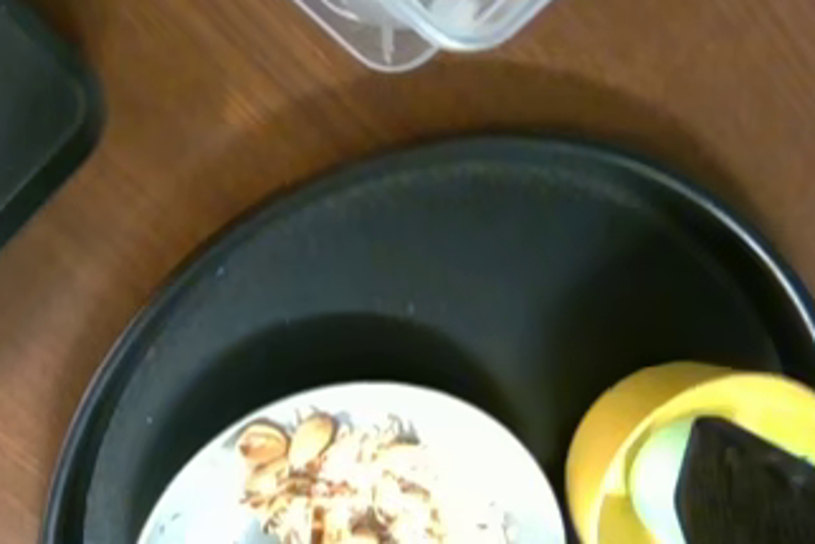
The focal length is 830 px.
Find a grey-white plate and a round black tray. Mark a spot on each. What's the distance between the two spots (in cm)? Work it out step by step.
Grey-white plate: pixel (203, 537), depth: about 33.3 cm
Round black tray: pixel (492, 266), depth: about 34.7 cm
Offset across the image: about 16.2 cm
Depth offset = 34.7 - 33.3 = 1.4 cm
Distance = sqrt(offset across the image^2 + depth offset^2) = sqrt(16.2^2 + 1.4^2) = 16.3 cm
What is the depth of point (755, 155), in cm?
36.7
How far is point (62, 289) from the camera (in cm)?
32.1
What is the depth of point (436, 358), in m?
0.35
